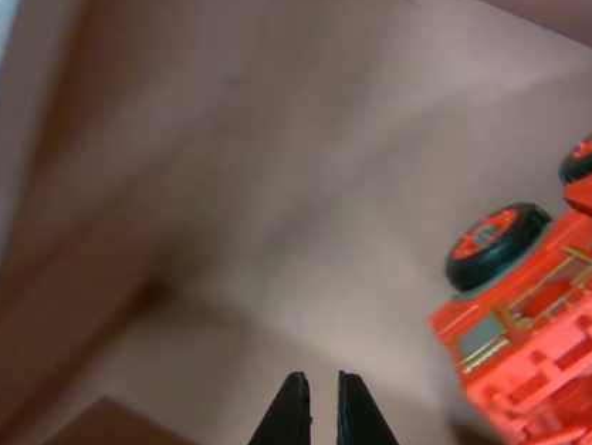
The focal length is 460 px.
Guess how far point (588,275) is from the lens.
90 millimetres

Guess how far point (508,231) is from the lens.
120 millimetres

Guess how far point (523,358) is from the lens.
88 millimetres

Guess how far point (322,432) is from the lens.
170 millimetres

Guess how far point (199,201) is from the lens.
169 millimetres

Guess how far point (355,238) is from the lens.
158 millimetres

